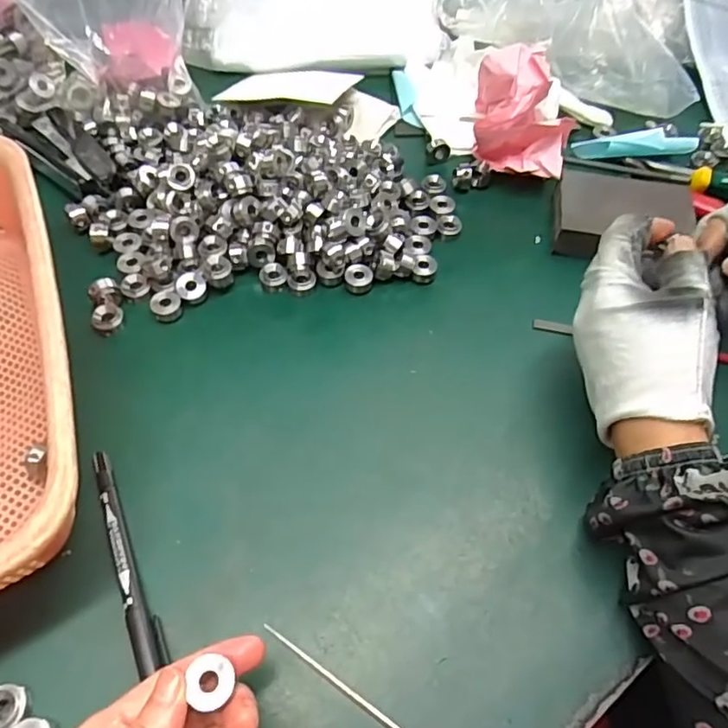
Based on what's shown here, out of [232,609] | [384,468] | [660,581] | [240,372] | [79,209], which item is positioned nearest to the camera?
[660,581]

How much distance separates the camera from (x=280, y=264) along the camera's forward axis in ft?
1.340

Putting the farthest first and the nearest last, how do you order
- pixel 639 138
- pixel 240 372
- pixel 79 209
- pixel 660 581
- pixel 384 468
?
pixel 639 138, pixel 79 209, pixel 240 372, pixel 384 468, pixel 660 581

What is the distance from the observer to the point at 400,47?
551mm

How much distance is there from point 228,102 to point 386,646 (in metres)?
0.440

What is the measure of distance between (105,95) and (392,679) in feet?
1.559

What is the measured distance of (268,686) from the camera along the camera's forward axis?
10.81 inches

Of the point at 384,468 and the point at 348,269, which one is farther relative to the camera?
the point at 348,269

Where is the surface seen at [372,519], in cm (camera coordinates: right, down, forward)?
(0.4, 8.5, 32.4)

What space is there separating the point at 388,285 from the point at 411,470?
0.460 feet

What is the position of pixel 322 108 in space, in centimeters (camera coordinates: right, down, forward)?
(-3.6, -21.6, 50.2)

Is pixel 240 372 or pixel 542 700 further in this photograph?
pixel 240 372

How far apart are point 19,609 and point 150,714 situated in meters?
0.116

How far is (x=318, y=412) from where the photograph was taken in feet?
1.180

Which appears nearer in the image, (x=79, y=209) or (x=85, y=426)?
(x=85, y=426)

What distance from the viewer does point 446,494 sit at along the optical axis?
0.334m

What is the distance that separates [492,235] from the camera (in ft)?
1.461

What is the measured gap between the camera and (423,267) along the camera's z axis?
41.4cm

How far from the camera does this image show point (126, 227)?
17.02 inches

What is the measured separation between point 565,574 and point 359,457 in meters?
0.126

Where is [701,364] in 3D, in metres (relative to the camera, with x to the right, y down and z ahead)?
(0.157, 0.000, 0.276)

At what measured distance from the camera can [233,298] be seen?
411mm

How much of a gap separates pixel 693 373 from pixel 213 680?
0.809ft
